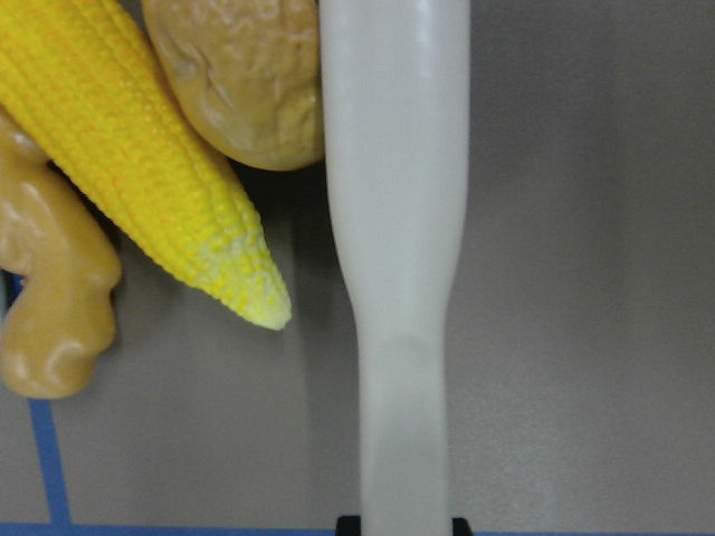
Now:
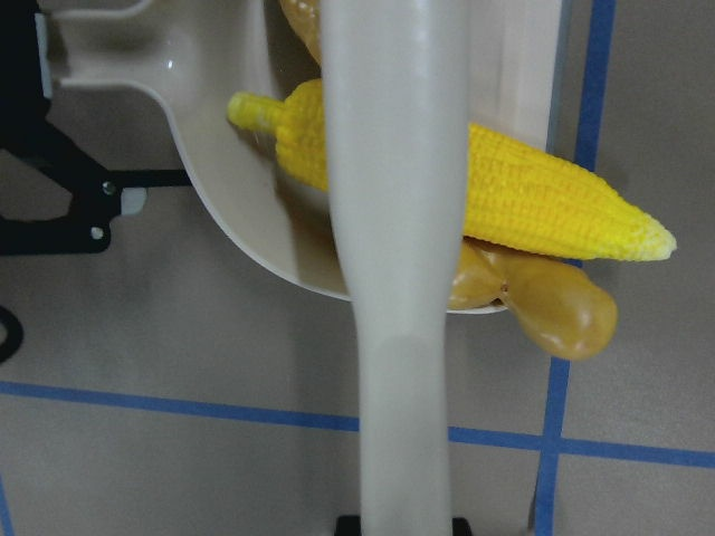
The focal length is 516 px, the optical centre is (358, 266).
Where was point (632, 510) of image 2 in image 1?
out of view
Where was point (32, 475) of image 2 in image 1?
out of view
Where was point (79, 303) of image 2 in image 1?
out of view
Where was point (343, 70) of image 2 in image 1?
moved
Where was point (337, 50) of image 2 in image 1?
moved
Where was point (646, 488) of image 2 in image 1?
out of view
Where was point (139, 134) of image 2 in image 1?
out of view
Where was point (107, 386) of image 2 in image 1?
out of view
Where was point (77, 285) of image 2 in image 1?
out of view
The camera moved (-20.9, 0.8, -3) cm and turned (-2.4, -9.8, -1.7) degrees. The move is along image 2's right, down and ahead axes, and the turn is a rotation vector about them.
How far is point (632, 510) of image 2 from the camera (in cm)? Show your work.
Same point in image 1: out of view, so can't triangulate
Depth: about 29.9 cm
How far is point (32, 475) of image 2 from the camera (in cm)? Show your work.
Same point in image 1: out of view, so can't triangulate
Depth: about 38.3 cm
